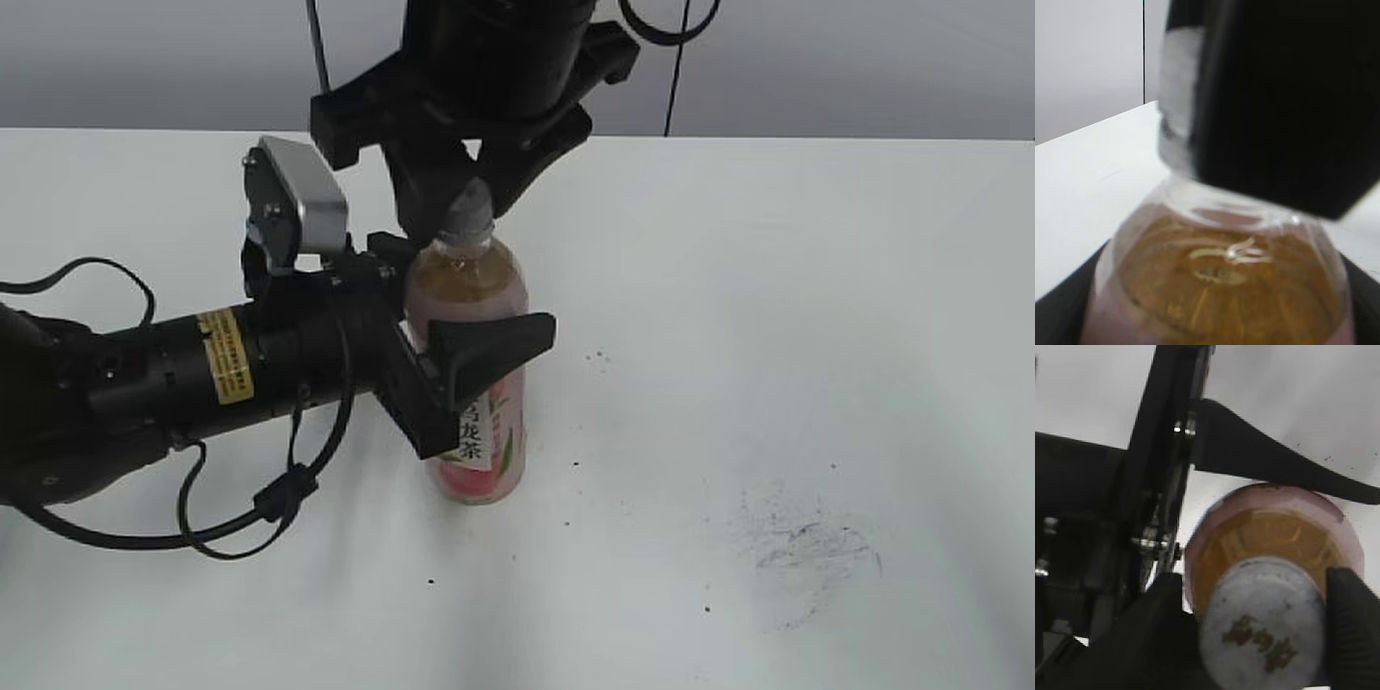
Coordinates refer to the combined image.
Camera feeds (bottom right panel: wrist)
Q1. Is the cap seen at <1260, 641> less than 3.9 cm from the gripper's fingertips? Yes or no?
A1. Yes

